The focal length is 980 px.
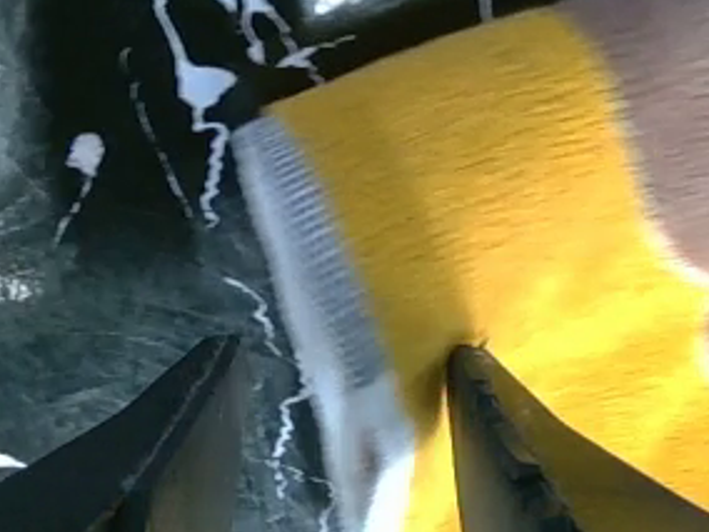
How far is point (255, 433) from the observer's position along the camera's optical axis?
186 mm

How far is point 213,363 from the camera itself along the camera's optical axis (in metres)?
0.129

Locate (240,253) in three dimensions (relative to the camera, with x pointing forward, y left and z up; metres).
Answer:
(0.165, 0.019, 0.002)

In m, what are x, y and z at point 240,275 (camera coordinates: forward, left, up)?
(0.167, 0.019, -0.002)

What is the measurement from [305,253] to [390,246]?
0.011m

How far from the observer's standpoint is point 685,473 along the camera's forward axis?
0.180 m

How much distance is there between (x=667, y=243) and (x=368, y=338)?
0.163 feet

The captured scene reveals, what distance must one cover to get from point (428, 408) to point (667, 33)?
0.209ft

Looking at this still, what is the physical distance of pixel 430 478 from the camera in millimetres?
150

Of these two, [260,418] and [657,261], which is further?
[260,418]

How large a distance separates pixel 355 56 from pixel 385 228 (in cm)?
3.5

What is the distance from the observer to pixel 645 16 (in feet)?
0.453

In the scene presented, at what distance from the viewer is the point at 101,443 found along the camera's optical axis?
0.100m

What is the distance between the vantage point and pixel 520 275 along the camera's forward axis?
13.9cm

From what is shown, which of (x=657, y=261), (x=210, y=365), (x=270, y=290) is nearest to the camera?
(x=210, y=365)

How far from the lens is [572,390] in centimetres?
16.3

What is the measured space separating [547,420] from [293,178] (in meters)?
0.048

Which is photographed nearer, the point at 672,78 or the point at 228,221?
the point at 672,78

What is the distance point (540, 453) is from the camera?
98 millimetres

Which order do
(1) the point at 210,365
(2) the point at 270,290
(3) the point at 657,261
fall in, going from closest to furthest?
(1) the point at 210,365 < (3) the point at 657,261 < (2) the point at 270,290

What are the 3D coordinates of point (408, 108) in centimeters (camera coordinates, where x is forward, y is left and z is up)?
(13.4, -0.7, 2.2)

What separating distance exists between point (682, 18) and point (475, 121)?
0.034m

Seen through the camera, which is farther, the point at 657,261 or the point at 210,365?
the point at 657,261
